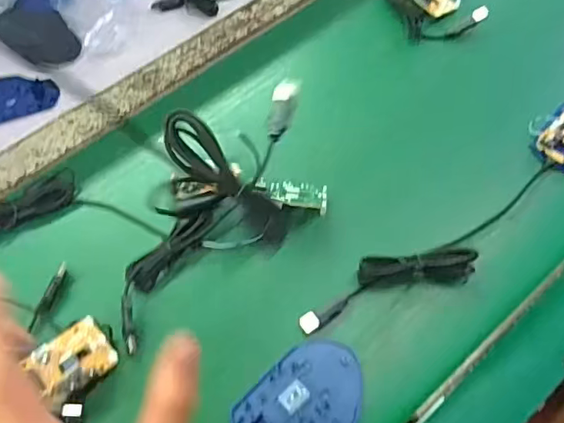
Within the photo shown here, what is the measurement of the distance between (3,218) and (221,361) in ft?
0.831

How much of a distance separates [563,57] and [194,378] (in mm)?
614

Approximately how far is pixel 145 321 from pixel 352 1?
18.13 inches

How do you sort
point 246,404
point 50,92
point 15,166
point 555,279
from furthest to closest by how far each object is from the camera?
point 50,92 > point 15,166 > point 555,279 > point 246,404

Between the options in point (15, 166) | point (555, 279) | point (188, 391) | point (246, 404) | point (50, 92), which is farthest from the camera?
point (50, 92)

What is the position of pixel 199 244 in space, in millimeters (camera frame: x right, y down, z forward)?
(-76, 31, 485)

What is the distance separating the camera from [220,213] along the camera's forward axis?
495mm

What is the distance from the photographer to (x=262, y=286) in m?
0.474

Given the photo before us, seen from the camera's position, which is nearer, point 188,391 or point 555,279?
point 188,391

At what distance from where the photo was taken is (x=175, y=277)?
18.62 inches

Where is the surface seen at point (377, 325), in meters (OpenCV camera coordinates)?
(0.079, 0.096, 0.450)

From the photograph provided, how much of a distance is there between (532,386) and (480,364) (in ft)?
0.129

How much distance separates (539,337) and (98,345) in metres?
0.358

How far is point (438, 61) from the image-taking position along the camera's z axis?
63.7cm

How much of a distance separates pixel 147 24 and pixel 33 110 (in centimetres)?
17.2

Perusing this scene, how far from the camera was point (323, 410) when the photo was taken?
415mm

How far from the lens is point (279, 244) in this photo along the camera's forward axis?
19.52 inches

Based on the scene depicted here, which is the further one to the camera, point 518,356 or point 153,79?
point 153,79

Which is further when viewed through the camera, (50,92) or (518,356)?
(50,92)

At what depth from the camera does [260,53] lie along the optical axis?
63.4 centimetres

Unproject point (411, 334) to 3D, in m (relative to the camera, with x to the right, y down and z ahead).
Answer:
(0.107, 0.103, 0.450)

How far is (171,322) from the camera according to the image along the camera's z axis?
17.66 inches

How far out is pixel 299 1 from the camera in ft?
2.213
